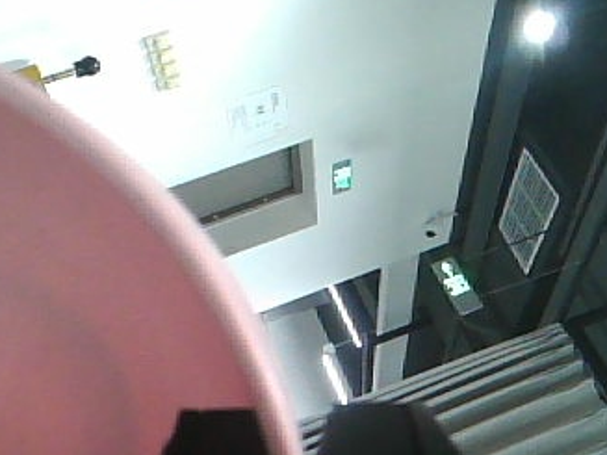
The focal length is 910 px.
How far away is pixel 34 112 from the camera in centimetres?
11.0

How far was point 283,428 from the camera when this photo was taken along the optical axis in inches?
4.04

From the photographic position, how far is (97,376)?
15.5 cm

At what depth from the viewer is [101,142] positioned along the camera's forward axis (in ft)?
0.36

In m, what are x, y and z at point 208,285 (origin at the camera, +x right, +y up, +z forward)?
(-0.011, -0.007, 0.104)

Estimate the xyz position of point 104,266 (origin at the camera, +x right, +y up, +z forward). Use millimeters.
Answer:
(-31, -6, 143)

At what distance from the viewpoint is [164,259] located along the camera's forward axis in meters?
0.14

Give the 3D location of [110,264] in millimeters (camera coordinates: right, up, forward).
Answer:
(-30, -6, 143)

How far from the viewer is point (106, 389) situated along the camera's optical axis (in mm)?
154

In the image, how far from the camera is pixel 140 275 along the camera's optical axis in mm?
141

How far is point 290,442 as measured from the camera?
0.10m

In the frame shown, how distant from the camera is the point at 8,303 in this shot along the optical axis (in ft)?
0.51

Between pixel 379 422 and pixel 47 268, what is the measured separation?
6.6 centimetres
